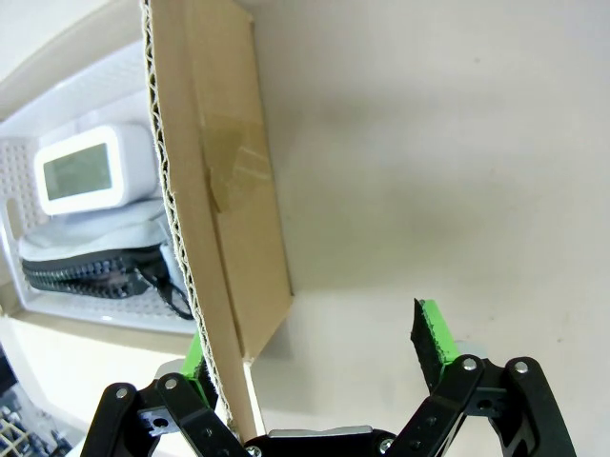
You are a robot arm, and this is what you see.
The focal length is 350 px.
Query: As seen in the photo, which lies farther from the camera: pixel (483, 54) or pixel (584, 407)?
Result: Pixel (584, 407) is more distant.
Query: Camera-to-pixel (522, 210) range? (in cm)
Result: It's about 23.7 centimeters away.
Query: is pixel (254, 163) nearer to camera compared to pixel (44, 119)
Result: yes
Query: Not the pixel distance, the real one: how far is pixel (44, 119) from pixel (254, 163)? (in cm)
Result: Around 28.0 centimeters.
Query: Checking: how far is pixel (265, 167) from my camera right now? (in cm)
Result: The camera is 26.6 centimeters from pixel (265, 167).
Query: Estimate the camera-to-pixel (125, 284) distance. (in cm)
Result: Estimated at 23.1 centimeters.
